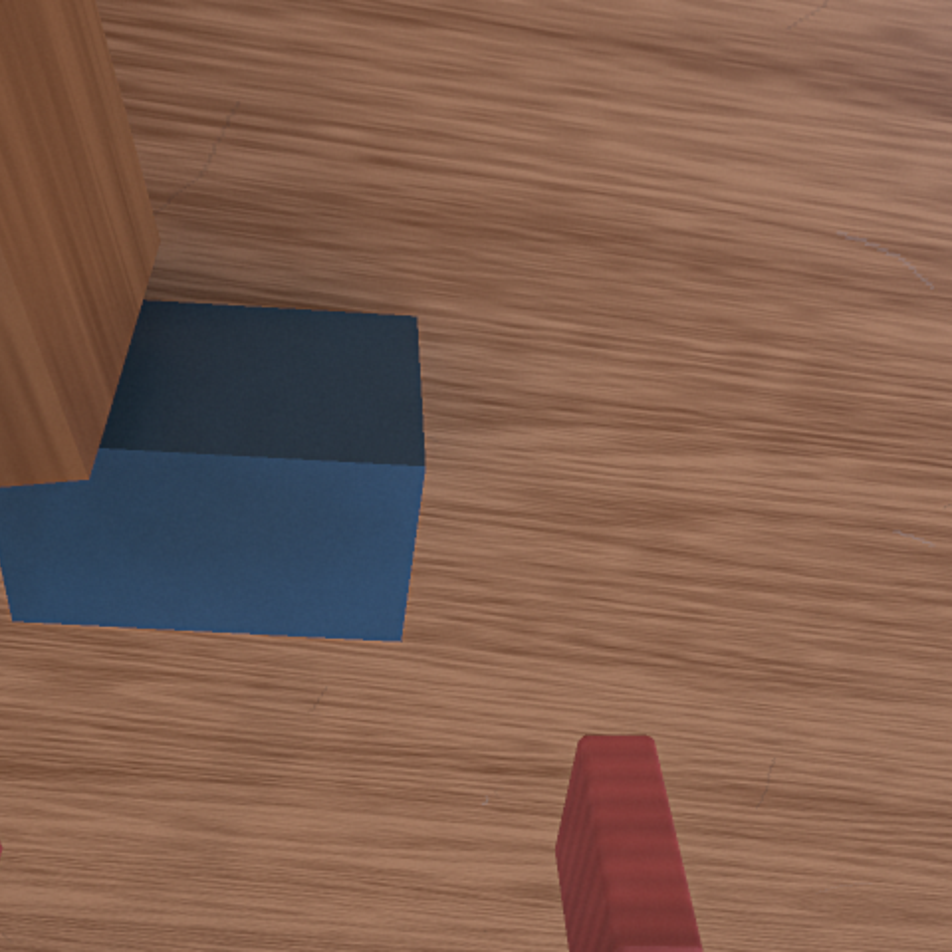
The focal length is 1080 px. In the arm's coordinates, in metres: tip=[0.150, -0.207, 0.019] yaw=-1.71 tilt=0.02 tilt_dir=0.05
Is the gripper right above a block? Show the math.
Block: pixel (237, 482)
Spot straight below the gripper: (290, 551)
Error right in the picture ~ -0.006 m
Error up in the picture ~ 0.011 m
Picture right, in the arm's axes = (cos(yaw), sin(yaw)) = (cos(-1.71), sin(-1.71)) = (-0.139, -0.990)
Picture up, in the arm's axes = (-sin(yaw), cos(yaw)) = (0.990, -0.139)
Move = error right * picture right + error up * picture up = -0.006 * (-0.139, -0.990) + 0.011 * (0.990, -0.139) = (0.012, 0.004) m
Target = tip + move = (0.150, -0.207) + (0.012, 0.004) = (0.162, -0.203) m
Distance to move = sqrt(0.012**2 + 0.004**2) = 0.013 m
Lined up (within 0.02 m)? 0.013 < 0.02, so yes
